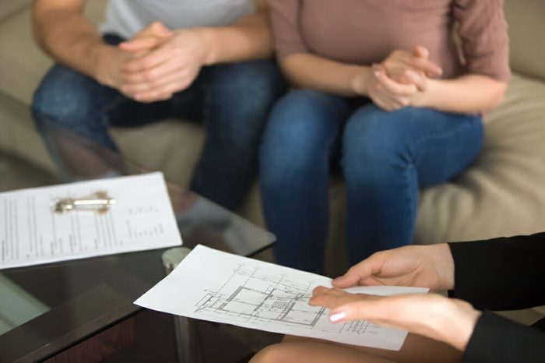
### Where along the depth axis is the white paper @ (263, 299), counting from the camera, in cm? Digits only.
130.1

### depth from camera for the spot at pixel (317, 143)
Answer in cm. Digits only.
173.5

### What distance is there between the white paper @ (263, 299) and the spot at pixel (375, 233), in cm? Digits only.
43.1

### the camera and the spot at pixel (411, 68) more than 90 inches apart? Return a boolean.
false

